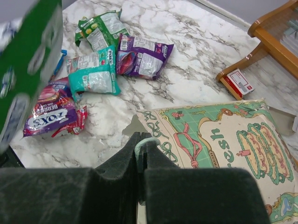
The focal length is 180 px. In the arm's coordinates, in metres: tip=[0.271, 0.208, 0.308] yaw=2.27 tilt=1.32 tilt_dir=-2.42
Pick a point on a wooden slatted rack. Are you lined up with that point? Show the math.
Wooden slatted rack: pixel (274, 35)
Going straight down, the gripper lands at: (157, 175)
Gap right in the picture ≈ 0.240 m
Gap up in the picture ≈ 0.231 m
Picture right, in the arm's axes = (cos(yaw), sin(yaw)) = (cos(2.27), sin(2.27)) = (-0.644, 0.765)
Picture up, in the arm's axes = (-sin(yaw), cos(yaw)) = (-0.765, -0.644)
Move = gap right × picture right + gap up × picture up = 0.240 × (-0.644, 0.765) + 0.231 × (-0.765, -0.644) = (-0.331, 0.035) m
Goal = tip + move = (0.271, 0.208) + (-0.331, 0.035) = (-0.060, 0.243) m
Length of the move = √((-0.331)² + 0.035²) = 0.333 m
Lined up (within 0.02 m)? 0.333 ≥ 0.02, so no
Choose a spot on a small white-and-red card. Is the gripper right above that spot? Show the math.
Small white-and-red card: pixel (239, 81)
Going straight down, the gripper lands at: (157, 175)
Gap right in the picture ≈ 0.216 m
Gap up in the picture ≈ 0.217 m
Picture right, in the arm's axes = (cos(yaw), sin(yaw)) = (cos(2.27), sin(2.27)) = (-0.644, 0.765)
Picture up, in the arm's axes = (-sin(yaw), cos(yaw)) = (-0.765, -0.644)
Move = gap right × picture right + gap up × picture up = 0.216 × (-0.644, 0.765) + 0.217 × (-0.765, -0.644) = (-0.305, 0.025) m
Goal = tip + move = (0.271, 0.208) + (-0.305, 0.025) = (-0.034, 0.233) m
Length of the move = √((-0.305)² + 0.025²) = 0.306 m
Lined up (within 0.02 m)? 0.306 ≥ 0.02, so no
